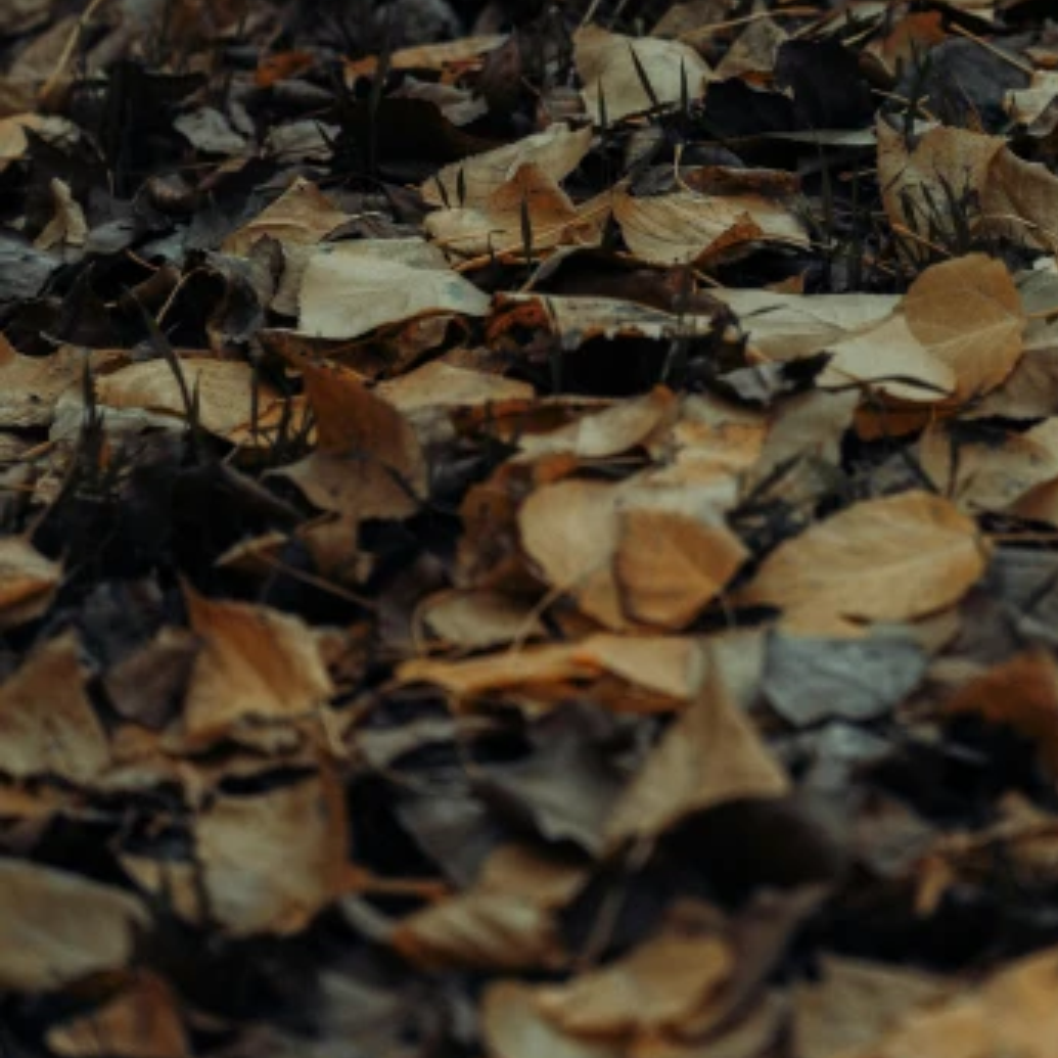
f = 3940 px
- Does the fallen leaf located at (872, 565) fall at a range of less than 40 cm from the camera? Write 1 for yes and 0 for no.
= 0
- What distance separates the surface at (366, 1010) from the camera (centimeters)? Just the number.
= 79.6
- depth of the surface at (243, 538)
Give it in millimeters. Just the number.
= 914
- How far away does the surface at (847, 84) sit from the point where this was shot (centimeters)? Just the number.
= 106.1
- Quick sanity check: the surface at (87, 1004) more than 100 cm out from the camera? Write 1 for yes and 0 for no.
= 0
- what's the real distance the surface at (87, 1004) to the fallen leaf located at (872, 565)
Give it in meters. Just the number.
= 0.197
